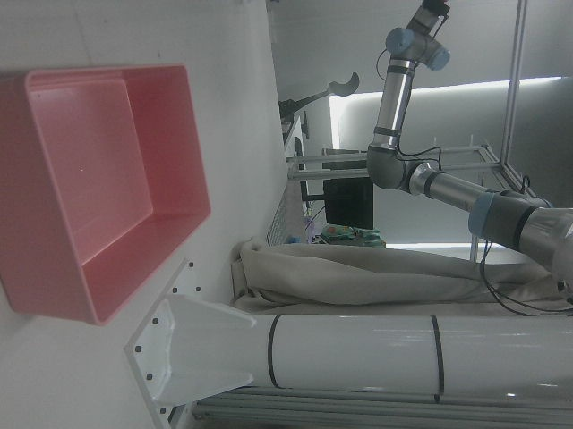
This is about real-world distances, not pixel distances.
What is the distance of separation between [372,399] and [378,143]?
0.79 metres

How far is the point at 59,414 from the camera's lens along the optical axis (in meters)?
0.46

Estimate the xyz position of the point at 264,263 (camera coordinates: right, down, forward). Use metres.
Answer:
(-0.059, 0.123, 1.037)

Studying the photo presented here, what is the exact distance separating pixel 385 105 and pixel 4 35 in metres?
1.04

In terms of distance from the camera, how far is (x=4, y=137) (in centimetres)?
34.2

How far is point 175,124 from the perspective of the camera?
2.050 feet

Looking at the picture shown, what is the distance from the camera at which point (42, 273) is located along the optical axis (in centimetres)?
38.6

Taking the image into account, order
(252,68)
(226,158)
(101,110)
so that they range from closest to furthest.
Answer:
(101,110), (226,158), (252,68)

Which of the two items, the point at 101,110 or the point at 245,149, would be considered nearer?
the point at 101,110

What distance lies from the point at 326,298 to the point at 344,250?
0.17 m

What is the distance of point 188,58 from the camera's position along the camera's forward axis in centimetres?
84.5

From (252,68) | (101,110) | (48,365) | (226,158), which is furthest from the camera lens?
(252,68)

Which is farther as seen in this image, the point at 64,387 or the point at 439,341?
the point at 439,341

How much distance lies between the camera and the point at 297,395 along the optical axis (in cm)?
76.4

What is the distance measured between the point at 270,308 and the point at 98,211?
1.867ft

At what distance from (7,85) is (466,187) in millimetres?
1039

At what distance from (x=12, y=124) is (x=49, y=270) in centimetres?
13.4

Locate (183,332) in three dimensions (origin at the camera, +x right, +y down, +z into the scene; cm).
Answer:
(-17.3, 19.7, 68.6)

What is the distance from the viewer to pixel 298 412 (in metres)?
0.76

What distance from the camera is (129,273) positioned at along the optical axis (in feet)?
1.63

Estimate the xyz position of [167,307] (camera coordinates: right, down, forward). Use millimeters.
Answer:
(-201, 156, 692)

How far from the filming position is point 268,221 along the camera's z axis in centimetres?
141.0

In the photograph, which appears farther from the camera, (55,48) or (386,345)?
(386,345)
